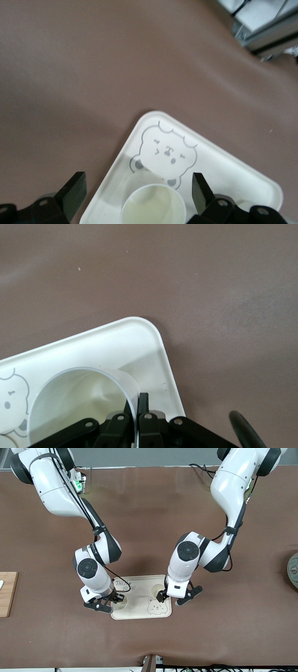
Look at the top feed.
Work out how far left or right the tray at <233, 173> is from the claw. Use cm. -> right: 15.4 cm
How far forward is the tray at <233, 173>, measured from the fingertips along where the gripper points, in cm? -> 14.4 cm
